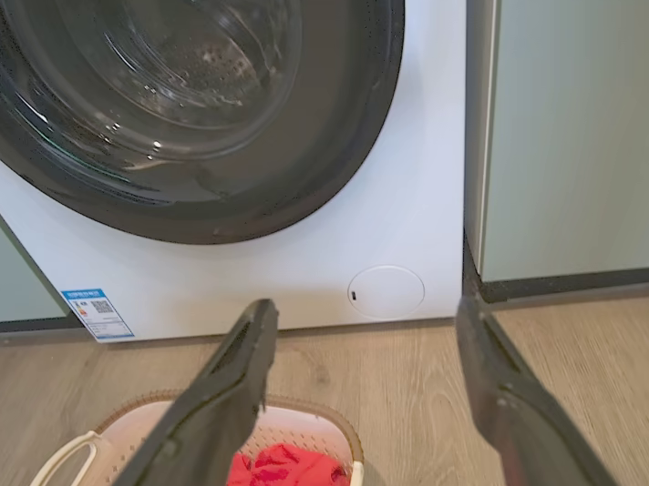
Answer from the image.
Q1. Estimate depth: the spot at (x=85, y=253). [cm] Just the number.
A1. 66.3

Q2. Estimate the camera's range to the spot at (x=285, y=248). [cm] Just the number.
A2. 62.4

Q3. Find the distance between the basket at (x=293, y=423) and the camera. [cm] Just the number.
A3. 48.9

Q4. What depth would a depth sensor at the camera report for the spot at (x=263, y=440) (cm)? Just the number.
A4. 52.4

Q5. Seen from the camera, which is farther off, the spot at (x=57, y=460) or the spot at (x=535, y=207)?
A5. spot at (x=535, y=207)

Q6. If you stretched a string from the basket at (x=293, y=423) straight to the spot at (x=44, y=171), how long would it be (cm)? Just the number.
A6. 40.7

